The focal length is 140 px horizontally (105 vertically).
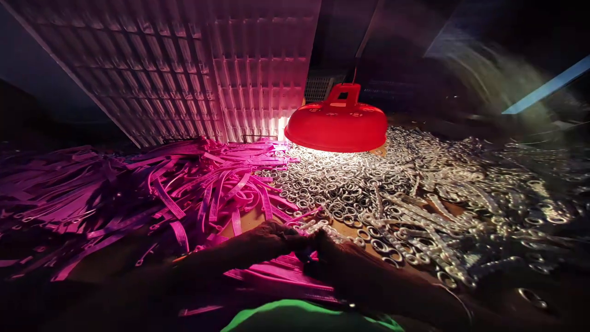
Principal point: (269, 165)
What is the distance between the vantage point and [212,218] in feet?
1.189

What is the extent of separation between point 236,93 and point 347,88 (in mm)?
332

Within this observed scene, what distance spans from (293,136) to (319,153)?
0.647 ft

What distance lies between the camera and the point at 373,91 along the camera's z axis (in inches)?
79.52

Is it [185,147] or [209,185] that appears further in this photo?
[185,147]

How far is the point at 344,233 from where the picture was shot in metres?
0.361

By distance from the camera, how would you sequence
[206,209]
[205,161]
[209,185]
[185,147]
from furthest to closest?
[185,147], [205,161], [209,185], [206,209]

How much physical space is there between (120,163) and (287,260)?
2.075 ft

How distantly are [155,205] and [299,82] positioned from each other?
2.147 ft

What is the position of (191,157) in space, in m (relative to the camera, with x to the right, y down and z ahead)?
(-0.317, -0.042, 0.585)

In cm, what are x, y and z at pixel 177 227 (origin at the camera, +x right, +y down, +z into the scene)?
(-22.5, 20.5, 35.3)

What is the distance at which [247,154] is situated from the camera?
0.568 meters

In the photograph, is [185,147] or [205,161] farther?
[185,147]

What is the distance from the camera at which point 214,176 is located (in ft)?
1.478

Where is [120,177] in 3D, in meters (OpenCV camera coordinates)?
(-0.493, 0.055, 0.476)

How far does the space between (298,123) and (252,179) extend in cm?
27.7

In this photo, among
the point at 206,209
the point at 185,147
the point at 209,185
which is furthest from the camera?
the point at 185,147

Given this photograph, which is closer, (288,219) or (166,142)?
(288,219)

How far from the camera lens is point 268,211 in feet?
1.332

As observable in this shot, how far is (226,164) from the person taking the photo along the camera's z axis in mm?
501

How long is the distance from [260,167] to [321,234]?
375 millimetres

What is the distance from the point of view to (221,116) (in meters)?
0.532

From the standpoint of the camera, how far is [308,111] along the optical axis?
35.8 cm
